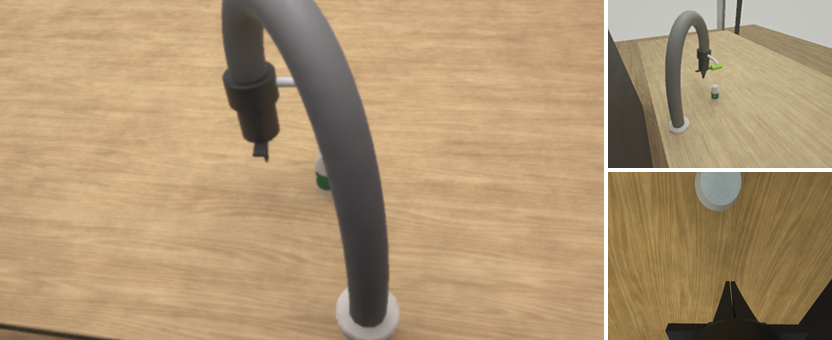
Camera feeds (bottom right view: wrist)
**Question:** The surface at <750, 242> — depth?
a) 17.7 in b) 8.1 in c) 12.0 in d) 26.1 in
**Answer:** b

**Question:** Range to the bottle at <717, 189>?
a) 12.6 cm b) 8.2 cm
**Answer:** b

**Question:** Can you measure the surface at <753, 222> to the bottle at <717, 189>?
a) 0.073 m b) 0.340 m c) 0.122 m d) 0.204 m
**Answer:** c

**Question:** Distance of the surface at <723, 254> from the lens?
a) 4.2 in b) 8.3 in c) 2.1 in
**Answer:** b

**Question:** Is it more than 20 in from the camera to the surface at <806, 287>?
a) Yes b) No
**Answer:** b

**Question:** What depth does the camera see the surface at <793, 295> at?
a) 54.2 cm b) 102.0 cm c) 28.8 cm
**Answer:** c

